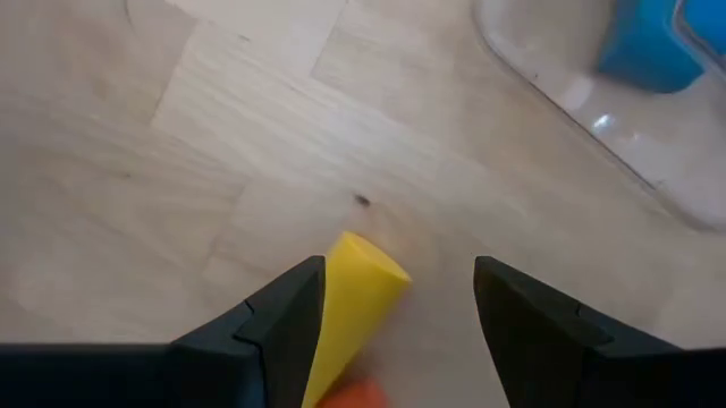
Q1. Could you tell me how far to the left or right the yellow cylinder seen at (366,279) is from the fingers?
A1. Left by 1.0 centimeters

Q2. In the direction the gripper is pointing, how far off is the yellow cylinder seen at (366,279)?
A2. 1.1 centimeters

